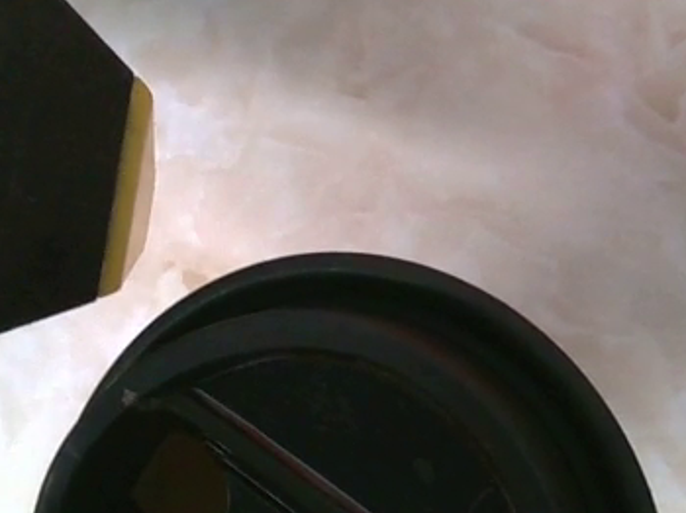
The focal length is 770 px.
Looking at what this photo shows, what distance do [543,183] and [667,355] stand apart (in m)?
0.056

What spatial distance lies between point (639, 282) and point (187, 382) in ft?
0.463

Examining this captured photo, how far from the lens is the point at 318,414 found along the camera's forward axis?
0.096 metres

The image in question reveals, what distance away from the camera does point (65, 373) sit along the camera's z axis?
0.817 feet

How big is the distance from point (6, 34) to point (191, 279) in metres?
0.144

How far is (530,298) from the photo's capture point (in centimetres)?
20.7

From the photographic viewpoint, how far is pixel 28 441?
249 mm

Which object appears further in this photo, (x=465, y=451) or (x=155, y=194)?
(x=155, y=194)

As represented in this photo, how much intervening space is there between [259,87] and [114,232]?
0.134 m

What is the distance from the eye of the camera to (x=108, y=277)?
0.121 m

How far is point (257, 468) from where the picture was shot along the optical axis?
0.317 feet

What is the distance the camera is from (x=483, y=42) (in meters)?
0.225

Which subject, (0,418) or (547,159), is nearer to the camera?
(547,159)

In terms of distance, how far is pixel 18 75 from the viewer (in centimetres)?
10.3

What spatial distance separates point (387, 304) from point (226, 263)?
0.142m

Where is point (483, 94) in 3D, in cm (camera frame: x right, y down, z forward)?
(4.0, -4.6, 22.2)

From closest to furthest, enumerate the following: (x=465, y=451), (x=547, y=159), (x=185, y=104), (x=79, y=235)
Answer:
(x=465, y=451) < (x=79, y=235) < (x=547, y=159) < (x=185, y=104)

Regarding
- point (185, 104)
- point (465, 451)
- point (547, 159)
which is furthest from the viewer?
point (185, 104)

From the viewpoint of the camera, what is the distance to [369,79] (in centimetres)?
23.4

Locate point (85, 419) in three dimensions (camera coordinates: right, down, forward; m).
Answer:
(-0.033, 0.021, 0.098)

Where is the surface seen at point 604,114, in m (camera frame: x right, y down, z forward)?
(0.071, -0.038, 0.210)

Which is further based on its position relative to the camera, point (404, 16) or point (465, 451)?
point (404, 16)
